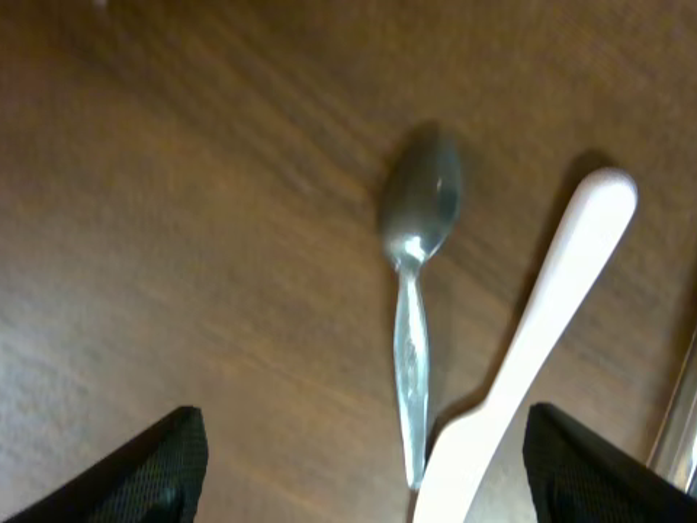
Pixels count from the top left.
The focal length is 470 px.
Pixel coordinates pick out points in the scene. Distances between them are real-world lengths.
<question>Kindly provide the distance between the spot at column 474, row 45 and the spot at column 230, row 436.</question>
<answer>About 6.5 inches, straight-line.</answer>
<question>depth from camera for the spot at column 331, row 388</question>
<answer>Somewhere near 6.9 inches.</answer>
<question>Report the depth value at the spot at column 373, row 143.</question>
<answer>6.3 inches or so.</answer>
